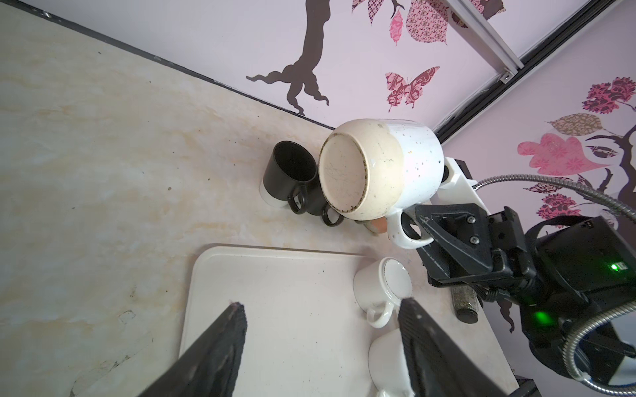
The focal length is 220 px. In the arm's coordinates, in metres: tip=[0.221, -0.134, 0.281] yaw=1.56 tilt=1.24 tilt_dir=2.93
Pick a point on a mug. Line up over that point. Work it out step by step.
Mug: at (383, 286)
Spot straight below the gripper: (210, 370)
Offset right in the image ≈ 0.238 m
Offset up in the image ≈ 0.110 m
Image right, in the arm's axes = (cos(yaw), sin(yaw)) = (cos(1.56), sin(1.56)) = (0.011, 1.000)
Image up, in the arm's axes = (-sin(yaw), cos(yaw)) = (-1.000, 0.011)
Move = offset right × image right + offset up × image up = 0.238 × (0.011, 1.000) + 0.110 × (-1.000, 0.011) = (-0.107, 0.239) m
Target = tip + move = (0.221, -0.134) + (-0.107, 0.239) = (0.114, 0.105) m
Length of the move = √((-0.107)² + 0.239²) = 0.262 m
Lined up before moving (within 0.02 m)? 0.262 ≥ 0.02, so no
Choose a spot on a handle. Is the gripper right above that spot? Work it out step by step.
Handle: at (378, 323)
Spot straight below the gripper: (210, 370)
Offset right in the image ≈ 0.243 m
Offset up in the image ≈ 0.063 m
Image right, in the arm's axes = (cos(yaw), sin(yaw)) = (cos(1.56), sin(1.56)) = (0.011, 1.000)
Image up, in the arm's axes = (-sin(yaw), cos(yaw)) = (-1.000, 0.011)
Move = offset right × image right + offset up × image up = 0.243 × (0.011, 1.000) + 0.063 × (-1.000, 0.011) = (-0.060, 0.244) m
Target = tip + move = (0.221, -0.134) + (-0.060, 0.244) = (0.161, 0.110) m
Length of the move = √((-0.060)² + 0.244²) = 0.251 m
Lined up (within 0.02 m)? 0.251 ≥ 0.02, so no
